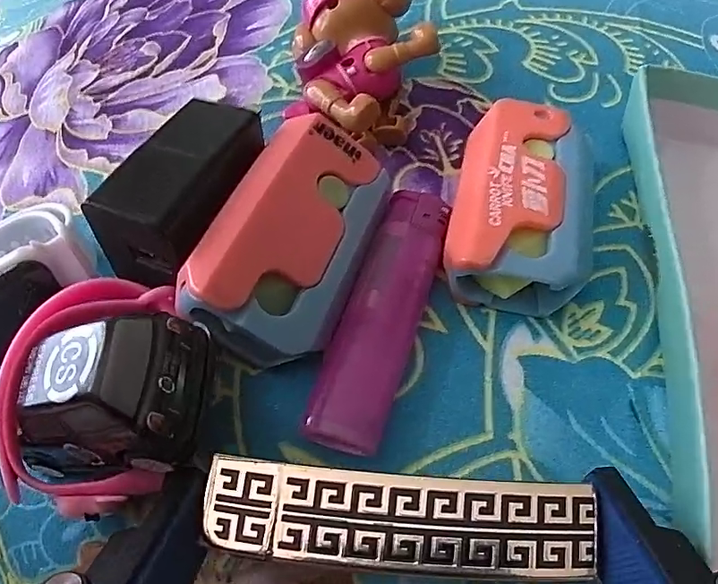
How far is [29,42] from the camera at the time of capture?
0.853 ft

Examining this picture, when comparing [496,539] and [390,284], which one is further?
[390,284]

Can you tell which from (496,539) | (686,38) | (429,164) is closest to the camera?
(496,539)

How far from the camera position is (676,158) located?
170mm

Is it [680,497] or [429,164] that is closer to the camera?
[680,497]

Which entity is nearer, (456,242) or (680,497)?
(680,497)

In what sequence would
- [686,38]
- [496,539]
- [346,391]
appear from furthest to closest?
[686,38] > [346,391] > [496,539]

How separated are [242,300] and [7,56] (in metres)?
0.265

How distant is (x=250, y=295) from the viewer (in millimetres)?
128

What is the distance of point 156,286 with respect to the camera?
0.147 metres

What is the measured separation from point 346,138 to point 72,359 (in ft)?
0.323

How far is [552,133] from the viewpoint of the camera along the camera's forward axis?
16.0 cm

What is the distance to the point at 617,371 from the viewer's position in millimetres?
136

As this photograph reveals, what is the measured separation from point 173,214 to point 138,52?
0.159 m

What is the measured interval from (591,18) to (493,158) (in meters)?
0.128

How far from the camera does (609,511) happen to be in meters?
0.092

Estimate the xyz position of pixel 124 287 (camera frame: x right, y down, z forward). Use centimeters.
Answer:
(-6.0, -0.2, 13.2)

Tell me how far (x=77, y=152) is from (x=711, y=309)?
23.7cm

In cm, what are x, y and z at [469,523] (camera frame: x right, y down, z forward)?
(2.1, 4.4, 9.8)

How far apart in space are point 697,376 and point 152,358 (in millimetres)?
115

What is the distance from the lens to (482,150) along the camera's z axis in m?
0.158

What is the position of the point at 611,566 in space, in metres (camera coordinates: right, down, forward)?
(0.048, 0.053, 0.088)

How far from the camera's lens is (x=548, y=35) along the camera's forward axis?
0.212m
